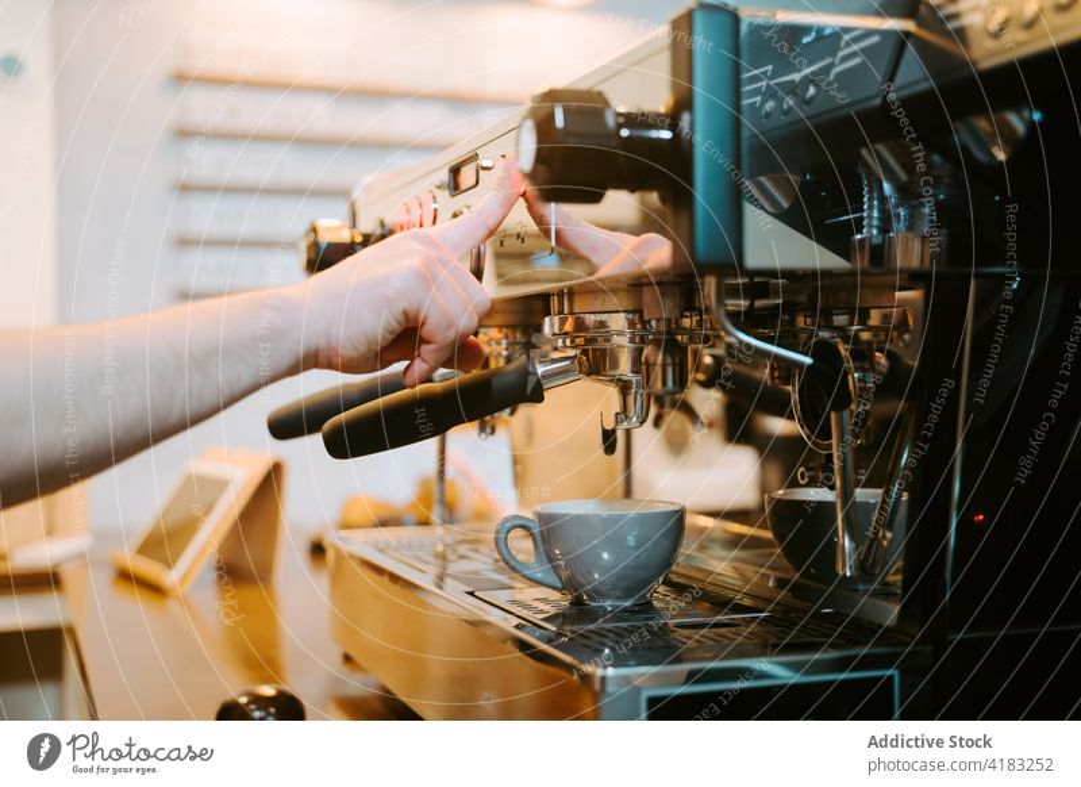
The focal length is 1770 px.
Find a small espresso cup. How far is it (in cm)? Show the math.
Location: (599, 548)
Edges: (496, 549), (679, 546)
Apparent span = √((679 − 496)² + (549 − 546)²) = 183 px
Physical span ≈ 9.8 cm
Depth = focal length × physical span / apparent span = 1770 × 9.8 / 183 = 94.8 cm
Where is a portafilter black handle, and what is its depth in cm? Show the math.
Location: (437, 407)
Edges: (323, 442), (572, 361)
Apparent span = √((572 − 323)² + (442 − 361)²) = 262 px
Physical span ≈ 13.9 cm
Depth = focal length × physical span / apparent span = 1770 × 13.9 / 262 = 93.9 cm
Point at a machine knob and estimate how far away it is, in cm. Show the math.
Location: (592, 146)
Edges: (518, 139), (673, 154)
Apparent span = √((673 − 518)² + (154 − 139)²) = 156 px
Physical span ≈ 7.9 cm
Depth = focal length × physical span / apparent span = 1770 × 7.9 / 156 = 89.6 cm
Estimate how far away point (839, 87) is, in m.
0.867
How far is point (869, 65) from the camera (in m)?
0.863
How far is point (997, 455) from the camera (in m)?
0.903
